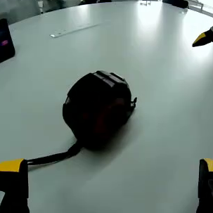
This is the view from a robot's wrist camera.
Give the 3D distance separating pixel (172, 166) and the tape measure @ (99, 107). 124 mm
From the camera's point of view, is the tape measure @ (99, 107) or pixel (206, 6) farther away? Pixel (206, 6)
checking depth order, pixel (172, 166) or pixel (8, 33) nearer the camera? Pixel (172, 166)
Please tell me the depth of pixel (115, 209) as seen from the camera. 139 mm
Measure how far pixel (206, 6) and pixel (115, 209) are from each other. 5468 mm
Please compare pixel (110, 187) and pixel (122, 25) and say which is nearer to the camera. Pixel (110, 187)
